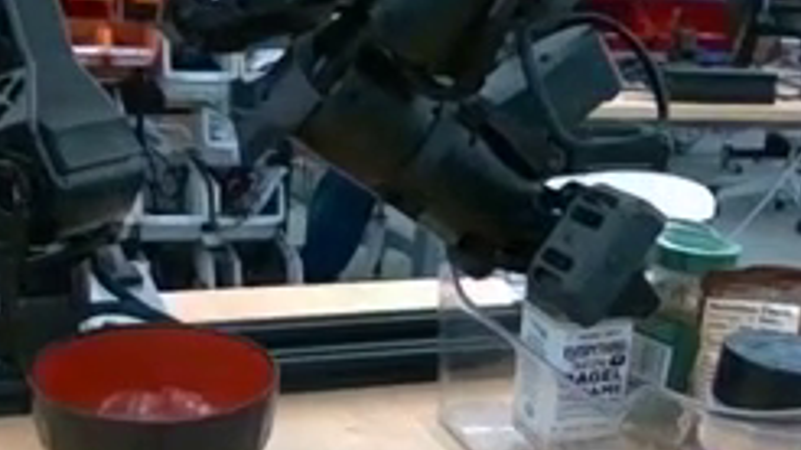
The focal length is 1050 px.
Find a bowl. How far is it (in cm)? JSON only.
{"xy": [148, 389], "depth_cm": 52.8}
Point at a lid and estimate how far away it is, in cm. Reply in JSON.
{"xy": [779, 370], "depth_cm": 38.0}
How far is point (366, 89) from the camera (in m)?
0.432
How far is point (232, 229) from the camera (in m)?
2.352
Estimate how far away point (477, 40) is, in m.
0.414
